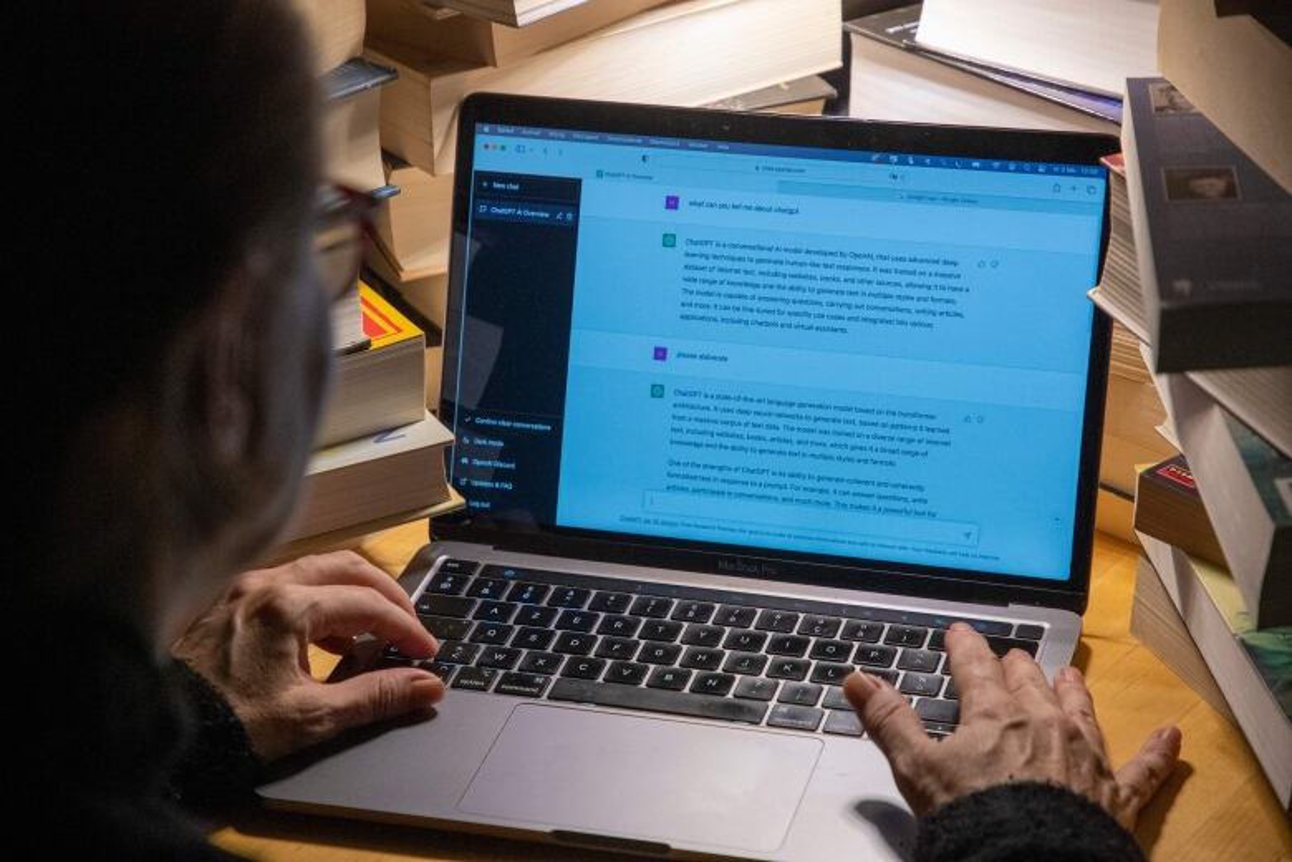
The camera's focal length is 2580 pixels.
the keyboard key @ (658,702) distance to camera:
110.2 cm
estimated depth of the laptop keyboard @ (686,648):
113.2 cm
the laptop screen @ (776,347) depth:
117.1 cm
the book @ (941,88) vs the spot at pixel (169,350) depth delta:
49.1 cm
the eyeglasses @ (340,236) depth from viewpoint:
89.4 cm
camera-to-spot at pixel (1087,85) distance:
123.1 cm
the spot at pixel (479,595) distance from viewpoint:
117.2 cm
